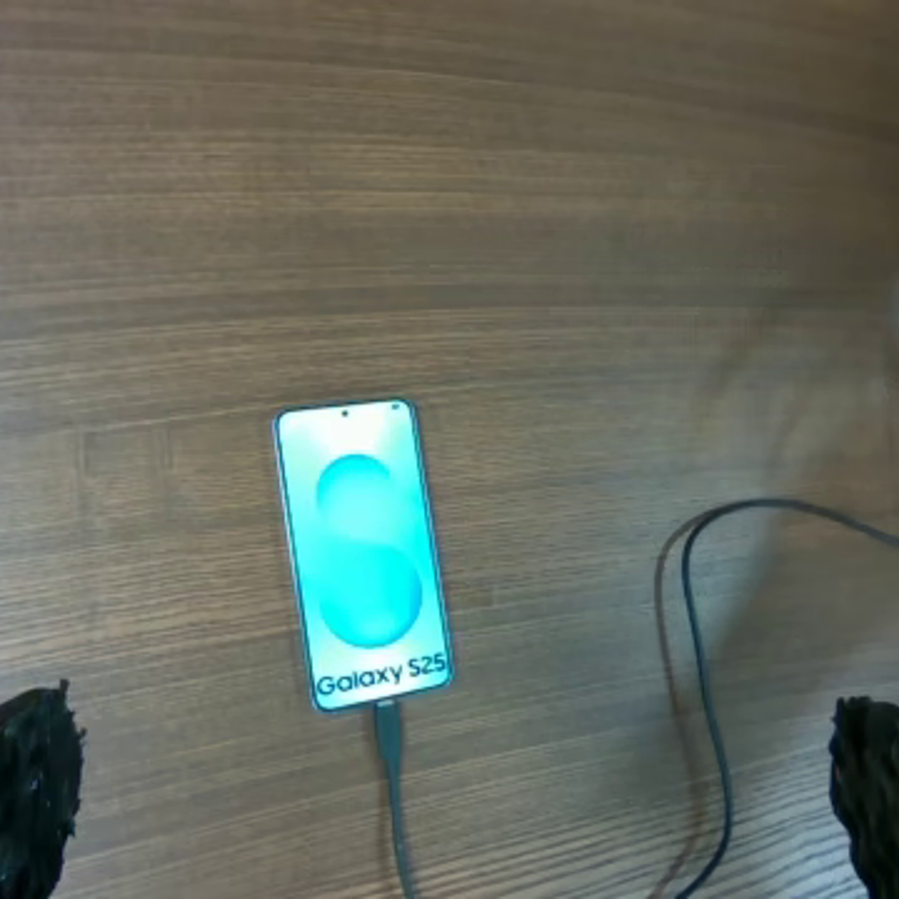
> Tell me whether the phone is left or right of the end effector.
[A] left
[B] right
[A]
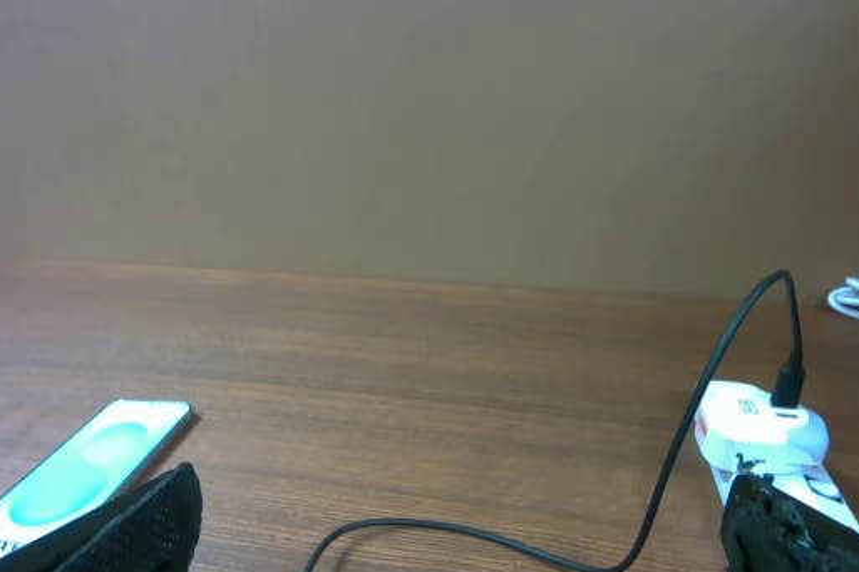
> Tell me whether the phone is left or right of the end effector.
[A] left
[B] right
[A]
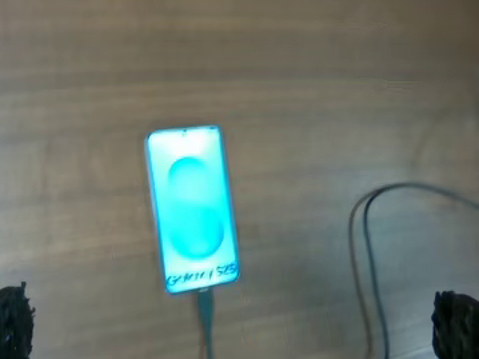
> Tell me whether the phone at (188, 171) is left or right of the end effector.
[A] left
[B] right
[A]
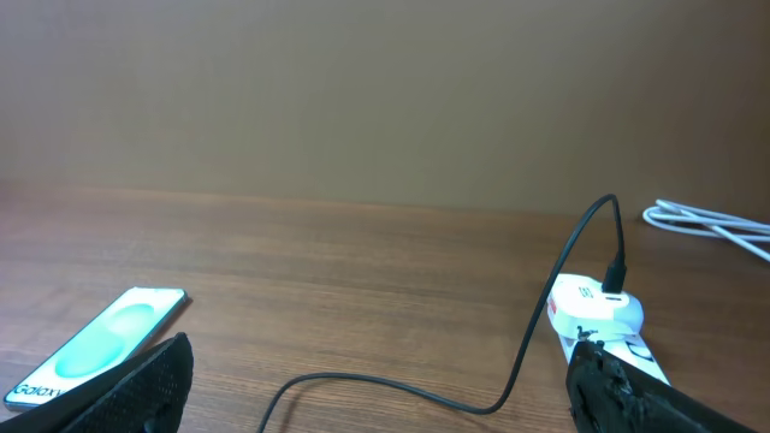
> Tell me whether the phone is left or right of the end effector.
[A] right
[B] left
[B]
